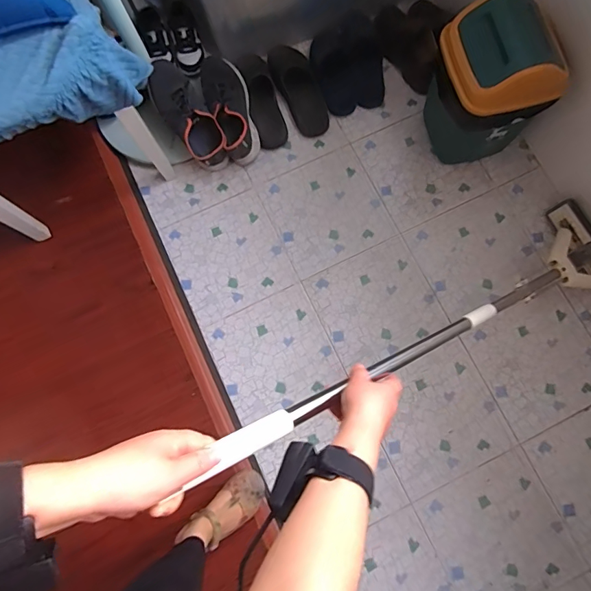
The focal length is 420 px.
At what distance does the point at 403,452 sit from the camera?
103.9cm

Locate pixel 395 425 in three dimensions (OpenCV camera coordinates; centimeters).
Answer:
(25.1, 32.6, 105.4)

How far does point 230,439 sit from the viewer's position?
41.0 cm

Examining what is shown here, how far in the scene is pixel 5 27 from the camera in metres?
0.78

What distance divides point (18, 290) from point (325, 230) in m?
0.86

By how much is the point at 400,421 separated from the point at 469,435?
0.17 metres

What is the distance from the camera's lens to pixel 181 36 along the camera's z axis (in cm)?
123.1

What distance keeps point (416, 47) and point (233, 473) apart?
4.165ft

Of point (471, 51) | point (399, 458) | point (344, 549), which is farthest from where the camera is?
point (399, 458)

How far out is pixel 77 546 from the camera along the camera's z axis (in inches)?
40.28

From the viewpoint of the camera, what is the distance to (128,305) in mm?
1157

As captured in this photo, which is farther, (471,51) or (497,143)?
(497,143)

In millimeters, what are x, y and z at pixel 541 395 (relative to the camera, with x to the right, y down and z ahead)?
(631, 254, 1055)

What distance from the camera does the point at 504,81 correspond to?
2.798ft

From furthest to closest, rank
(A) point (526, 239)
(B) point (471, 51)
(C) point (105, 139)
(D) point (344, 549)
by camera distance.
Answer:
(C) point (105, 139), (A) point (526, 239), (B) point (471, 51), (D) point (344, 549)

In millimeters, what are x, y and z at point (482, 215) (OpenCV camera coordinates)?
(532, -228, 1171)

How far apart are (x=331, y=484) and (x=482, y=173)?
3.630 feet

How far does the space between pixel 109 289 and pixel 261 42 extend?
2.842 feet

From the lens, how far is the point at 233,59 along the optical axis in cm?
132.0

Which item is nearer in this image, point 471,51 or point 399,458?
point 471,51

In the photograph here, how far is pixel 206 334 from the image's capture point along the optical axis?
44.46 inches

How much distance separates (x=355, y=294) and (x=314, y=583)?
88.2 centimetres

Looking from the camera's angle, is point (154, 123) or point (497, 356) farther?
point (154, 123)
